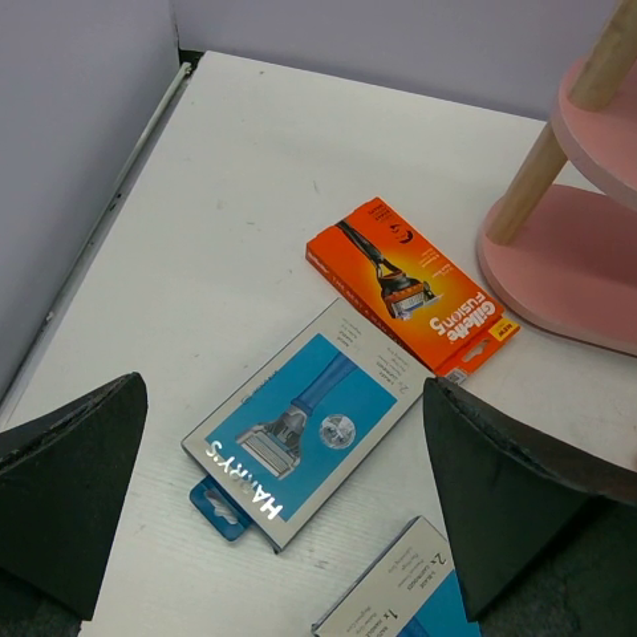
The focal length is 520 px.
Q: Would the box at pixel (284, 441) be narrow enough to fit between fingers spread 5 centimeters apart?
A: No.
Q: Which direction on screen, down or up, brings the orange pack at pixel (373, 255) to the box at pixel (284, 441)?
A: Down.
